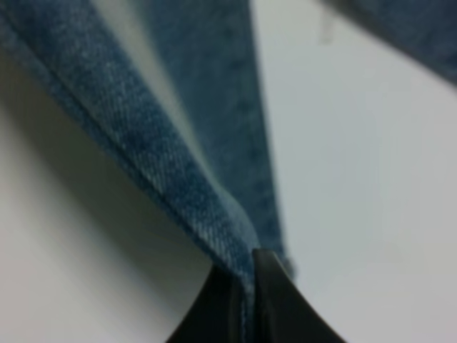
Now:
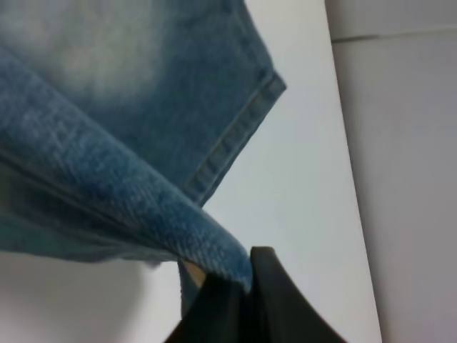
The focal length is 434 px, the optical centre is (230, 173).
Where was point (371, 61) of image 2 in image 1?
out of view
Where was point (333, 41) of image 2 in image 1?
out of view
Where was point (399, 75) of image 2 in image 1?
out of view
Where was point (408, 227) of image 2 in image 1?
out of view
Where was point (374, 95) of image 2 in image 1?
out of view
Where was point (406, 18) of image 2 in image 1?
out of view
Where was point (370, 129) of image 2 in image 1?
out of view
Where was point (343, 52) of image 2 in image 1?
out of view
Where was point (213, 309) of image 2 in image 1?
on the gripper
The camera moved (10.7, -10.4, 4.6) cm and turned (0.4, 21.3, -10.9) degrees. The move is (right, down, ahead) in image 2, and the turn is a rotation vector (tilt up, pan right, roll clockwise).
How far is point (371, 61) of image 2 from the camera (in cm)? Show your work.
Same point in image 1: out of view, so can't triangulate
Depth by eye ≈ 40.3 cm
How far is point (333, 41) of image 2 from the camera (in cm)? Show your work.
Same point in image 1: out of view, so can't triangulate
Depth by eye ≈ 42.1 cm
